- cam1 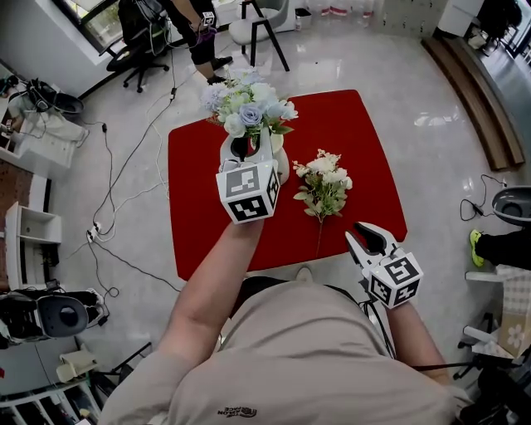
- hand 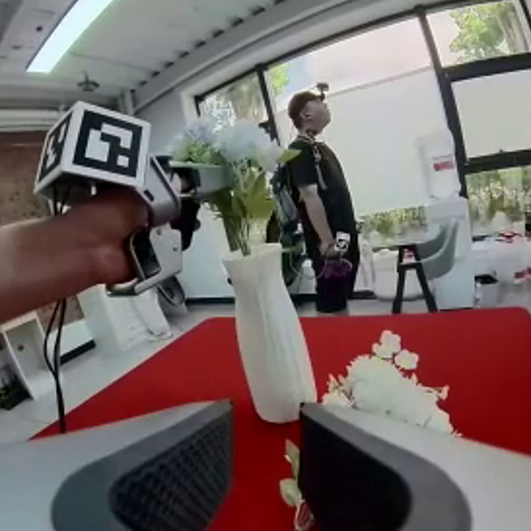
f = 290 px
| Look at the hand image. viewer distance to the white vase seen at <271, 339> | 35.6 centimetres |
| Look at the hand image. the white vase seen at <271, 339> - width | 8.2 centimetres |
